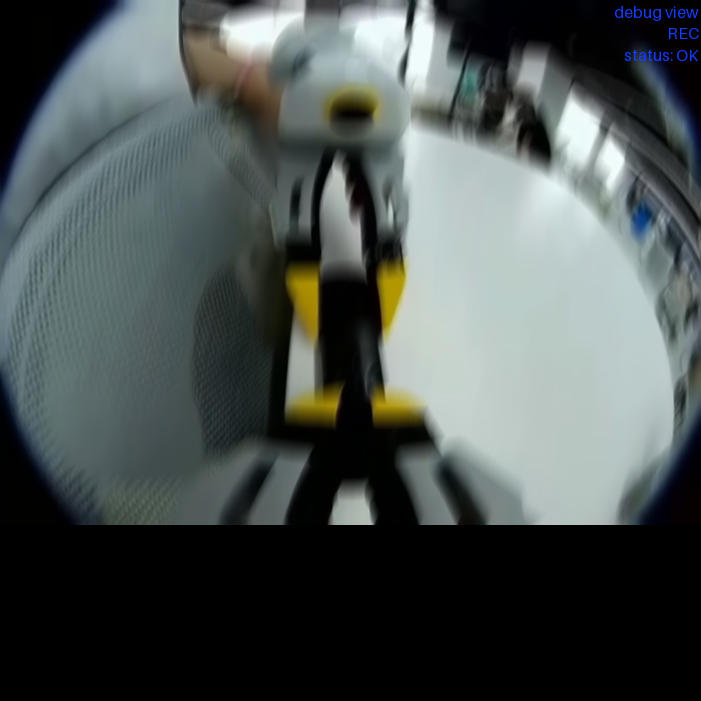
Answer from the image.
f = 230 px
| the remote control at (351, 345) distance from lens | 138 mm |
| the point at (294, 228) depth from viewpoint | 135 mm |
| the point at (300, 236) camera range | 137 mm |
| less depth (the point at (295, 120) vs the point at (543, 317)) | the point at (295, 120) |
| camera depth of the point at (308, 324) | 148 mm |
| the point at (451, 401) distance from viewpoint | 133 mm |
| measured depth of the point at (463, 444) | 113 mm |
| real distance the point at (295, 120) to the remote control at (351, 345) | 134 mm |
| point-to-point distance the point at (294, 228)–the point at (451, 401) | 156 mm |
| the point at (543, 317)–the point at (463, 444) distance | 161 mm |
